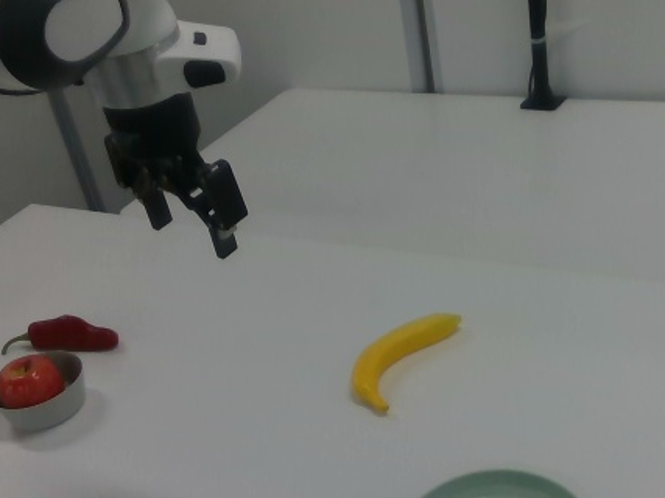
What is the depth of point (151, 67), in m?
0.761
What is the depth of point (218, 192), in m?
0.829
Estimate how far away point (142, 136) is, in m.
0.801
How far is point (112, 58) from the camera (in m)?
0.746
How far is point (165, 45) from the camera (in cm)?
76.3
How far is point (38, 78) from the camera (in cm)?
66.9
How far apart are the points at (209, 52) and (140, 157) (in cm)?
11.4
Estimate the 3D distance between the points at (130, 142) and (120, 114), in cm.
2.5
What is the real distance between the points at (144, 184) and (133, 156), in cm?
6.4
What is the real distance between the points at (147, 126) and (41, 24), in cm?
16.0
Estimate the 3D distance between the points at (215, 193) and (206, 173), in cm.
2.0
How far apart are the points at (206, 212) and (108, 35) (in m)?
0.204
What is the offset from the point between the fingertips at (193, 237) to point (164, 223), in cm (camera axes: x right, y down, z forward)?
-3.4, -1.5, 2.1
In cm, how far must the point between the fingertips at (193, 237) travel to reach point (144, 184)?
7.3
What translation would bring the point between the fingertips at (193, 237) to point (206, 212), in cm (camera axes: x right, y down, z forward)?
2.6, -1.8, -6.6
